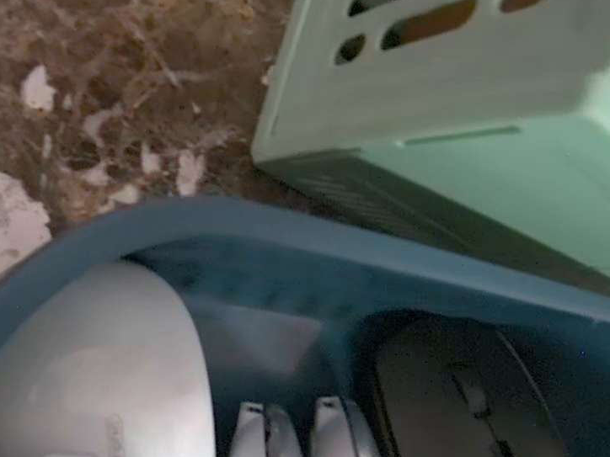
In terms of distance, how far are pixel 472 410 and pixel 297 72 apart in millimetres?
103

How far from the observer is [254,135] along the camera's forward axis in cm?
17.4

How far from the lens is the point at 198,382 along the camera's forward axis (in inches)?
4.82

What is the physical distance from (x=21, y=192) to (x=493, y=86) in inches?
4.01

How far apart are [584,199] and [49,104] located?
0.119 m

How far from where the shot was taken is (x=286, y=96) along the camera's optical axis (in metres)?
0.171

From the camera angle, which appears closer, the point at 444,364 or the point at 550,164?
the point at 550,164

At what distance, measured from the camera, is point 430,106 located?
0.438 feet

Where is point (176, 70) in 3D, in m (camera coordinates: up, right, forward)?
(0.040, -0.035, 0.156)

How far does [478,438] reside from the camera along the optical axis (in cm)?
17.5

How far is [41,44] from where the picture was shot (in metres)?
0.132

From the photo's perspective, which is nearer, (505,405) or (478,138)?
(478,138)

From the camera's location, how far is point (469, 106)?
0.126 meters

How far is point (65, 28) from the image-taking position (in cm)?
13.6

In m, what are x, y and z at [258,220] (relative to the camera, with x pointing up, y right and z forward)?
(0.001, -0.008, 0.095)

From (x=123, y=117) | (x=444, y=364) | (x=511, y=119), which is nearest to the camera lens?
(x=511, y=119)

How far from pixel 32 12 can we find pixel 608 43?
11.3 centimetres

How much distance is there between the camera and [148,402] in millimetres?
112

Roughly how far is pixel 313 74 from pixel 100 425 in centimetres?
10.5

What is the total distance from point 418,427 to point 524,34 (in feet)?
0.312

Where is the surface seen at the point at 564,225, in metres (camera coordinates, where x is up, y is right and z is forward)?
(-0.001, 0.057, 0.157)

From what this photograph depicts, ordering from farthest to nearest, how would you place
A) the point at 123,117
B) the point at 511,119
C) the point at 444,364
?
the point at 444,364 → the point at 123,117 → the point at 511,119
